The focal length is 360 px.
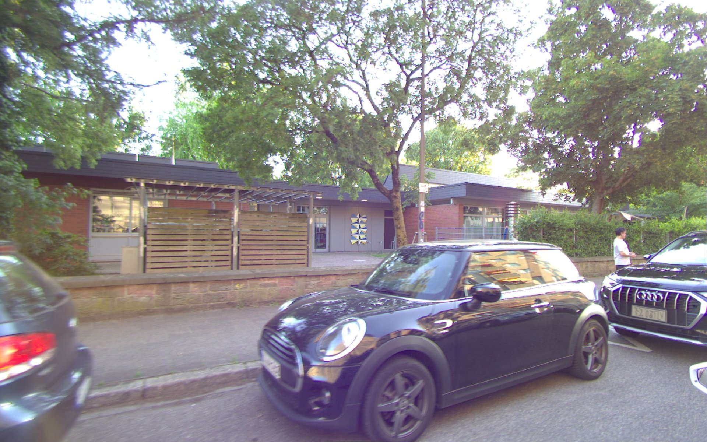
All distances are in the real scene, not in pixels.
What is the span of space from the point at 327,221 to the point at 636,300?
710 inches

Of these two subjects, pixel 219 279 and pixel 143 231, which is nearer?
pixel 219 279

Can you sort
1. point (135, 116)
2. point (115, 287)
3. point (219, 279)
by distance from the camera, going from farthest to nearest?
point (135, 116) > point (219, 279) > point (115, 287)

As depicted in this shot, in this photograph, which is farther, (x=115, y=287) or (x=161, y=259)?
(x=161, y=259)

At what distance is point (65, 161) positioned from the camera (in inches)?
414

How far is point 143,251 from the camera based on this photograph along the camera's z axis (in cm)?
788

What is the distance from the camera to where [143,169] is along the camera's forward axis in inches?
559

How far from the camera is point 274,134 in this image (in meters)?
7.13

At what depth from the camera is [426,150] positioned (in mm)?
67689

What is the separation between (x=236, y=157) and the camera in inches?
291

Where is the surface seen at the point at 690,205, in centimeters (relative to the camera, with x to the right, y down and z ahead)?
(2386, -125, 2584)

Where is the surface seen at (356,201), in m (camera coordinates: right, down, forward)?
(0.02, -1.35, 23.03)

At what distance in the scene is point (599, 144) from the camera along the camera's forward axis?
13635 mm

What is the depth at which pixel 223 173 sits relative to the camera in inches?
618

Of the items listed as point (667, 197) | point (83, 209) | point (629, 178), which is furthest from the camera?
point (667, 197)

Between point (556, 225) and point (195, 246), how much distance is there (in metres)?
11.3

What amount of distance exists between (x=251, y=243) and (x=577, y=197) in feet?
58.8

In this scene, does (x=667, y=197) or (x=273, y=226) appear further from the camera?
(x=667, y=197)

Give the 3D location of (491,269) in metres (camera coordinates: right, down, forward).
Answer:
(1.46, 0.48, 3.91)

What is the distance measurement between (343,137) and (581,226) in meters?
10.4

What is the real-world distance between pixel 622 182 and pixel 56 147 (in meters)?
22.9

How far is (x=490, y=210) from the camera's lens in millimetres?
22730

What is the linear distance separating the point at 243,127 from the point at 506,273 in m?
5.22
